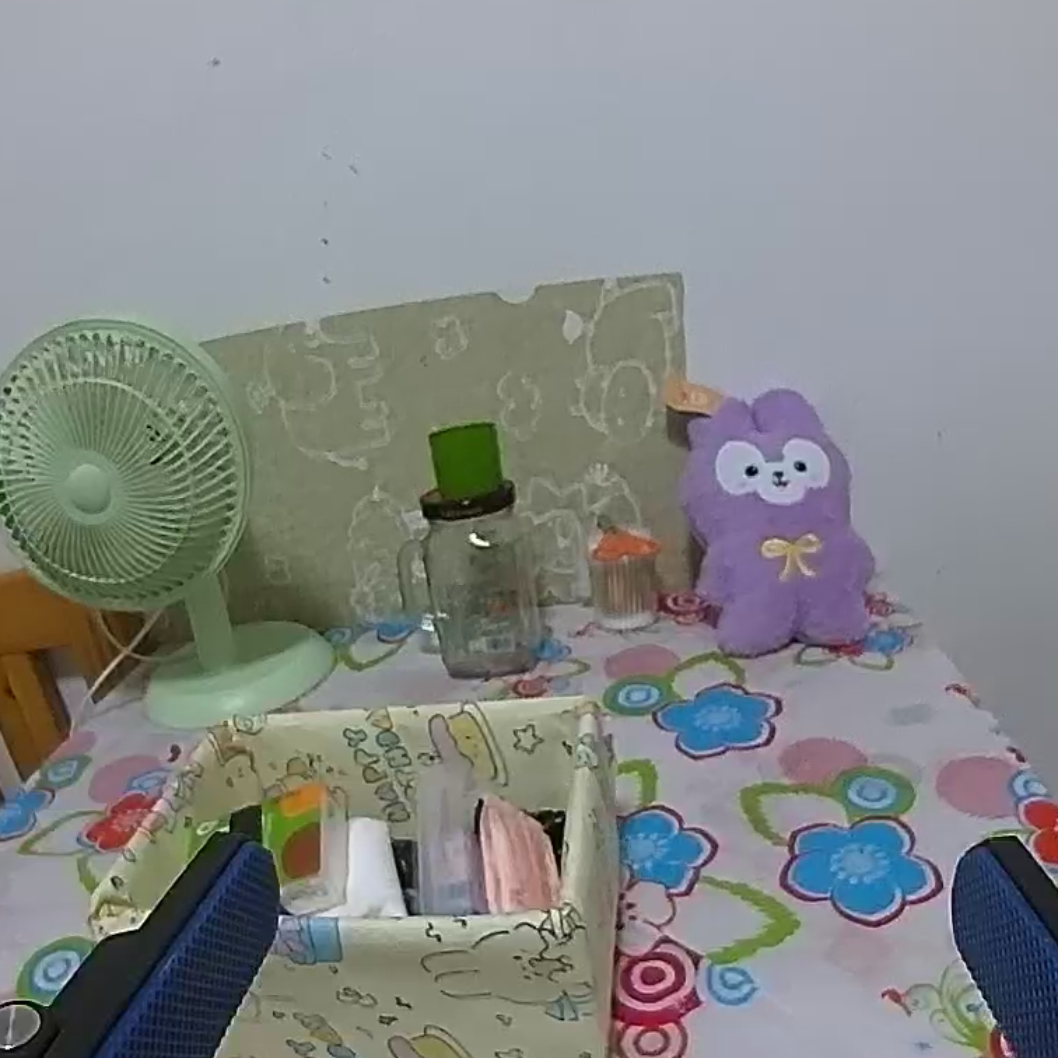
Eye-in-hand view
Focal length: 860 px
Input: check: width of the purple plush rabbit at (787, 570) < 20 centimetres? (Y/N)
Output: Y
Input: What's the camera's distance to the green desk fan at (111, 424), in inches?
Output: About 19.4 inches from the camera.
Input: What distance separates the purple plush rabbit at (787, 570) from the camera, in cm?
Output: Looks like 62.9 centimetres.
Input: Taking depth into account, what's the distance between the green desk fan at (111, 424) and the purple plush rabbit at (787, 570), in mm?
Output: About 489 millimetres, straight-line.
